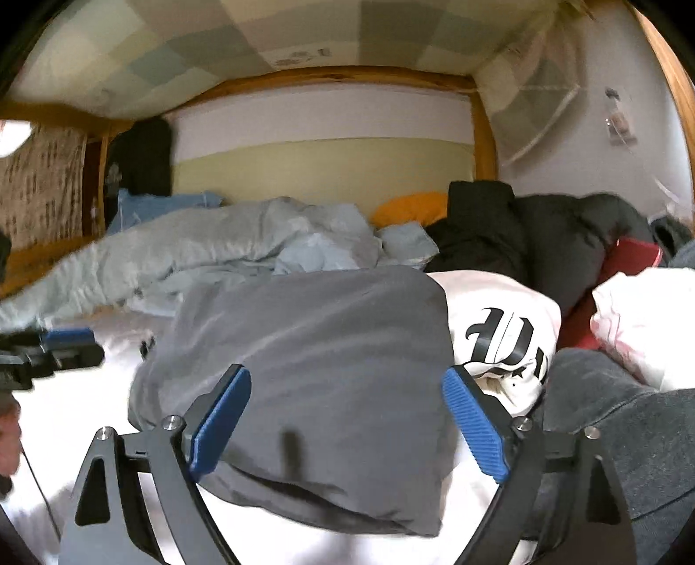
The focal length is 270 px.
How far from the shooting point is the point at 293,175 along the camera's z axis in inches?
42.37

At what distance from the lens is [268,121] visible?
1020mm

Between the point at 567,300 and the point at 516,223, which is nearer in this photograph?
the point at 567,300

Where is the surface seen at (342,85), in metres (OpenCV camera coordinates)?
(-0.021, -0.880, 0.978)

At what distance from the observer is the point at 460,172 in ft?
3.517

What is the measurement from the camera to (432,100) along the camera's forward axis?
3.248 ft

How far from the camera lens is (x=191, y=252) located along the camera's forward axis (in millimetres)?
717

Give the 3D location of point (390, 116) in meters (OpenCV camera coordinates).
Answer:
(0.188, -0.729, 1.018)

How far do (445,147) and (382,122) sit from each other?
11.79 inches

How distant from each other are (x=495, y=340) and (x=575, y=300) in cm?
24.1

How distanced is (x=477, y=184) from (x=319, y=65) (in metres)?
0.837

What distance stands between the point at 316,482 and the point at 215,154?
1.312m

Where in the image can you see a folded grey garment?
[313,369]

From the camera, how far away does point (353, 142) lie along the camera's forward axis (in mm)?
1048

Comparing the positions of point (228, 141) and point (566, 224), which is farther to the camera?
point (228, 141)

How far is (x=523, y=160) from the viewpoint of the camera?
2.598ft

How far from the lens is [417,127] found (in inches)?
40.48

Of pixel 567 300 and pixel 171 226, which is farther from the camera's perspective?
pixel 171 226
